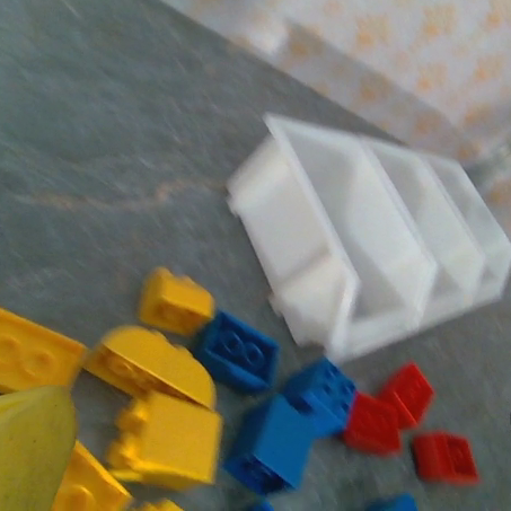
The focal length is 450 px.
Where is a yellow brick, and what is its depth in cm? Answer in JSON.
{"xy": [175, 305], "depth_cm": 24.9}
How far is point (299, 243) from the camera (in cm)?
32.1
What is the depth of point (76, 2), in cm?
38.3
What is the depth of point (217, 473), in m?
0.243
